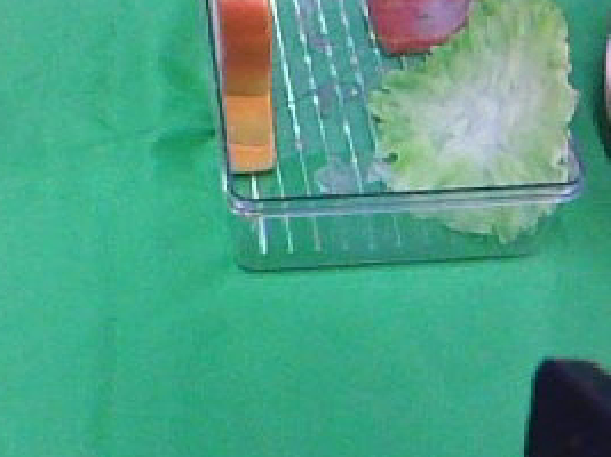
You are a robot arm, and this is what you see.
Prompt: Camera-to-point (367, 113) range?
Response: about 50.4 cm

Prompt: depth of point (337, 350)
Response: about 43.3 cm

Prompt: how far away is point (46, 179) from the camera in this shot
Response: about 46.8 cm

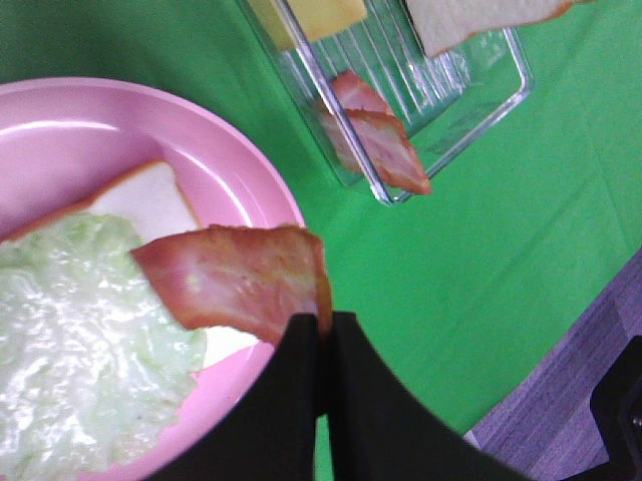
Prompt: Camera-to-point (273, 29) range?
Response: about 25.6 cm

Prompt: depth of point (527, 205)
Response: about 39.1 cm

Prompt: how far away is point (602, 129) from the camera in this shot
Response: about 43.2 cm

